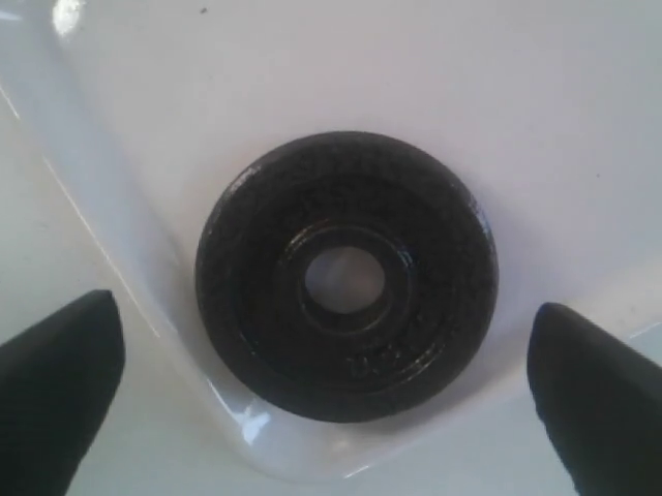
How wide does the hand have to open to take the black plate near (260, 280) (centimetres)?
9.3 centimetres
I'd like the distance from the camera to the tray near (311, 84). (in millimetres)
174 millimetres
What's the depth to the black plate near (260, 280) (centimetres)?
16.0 centimetres
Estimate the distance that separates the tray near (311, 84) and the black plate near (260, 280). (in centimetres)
6.9 centimetres
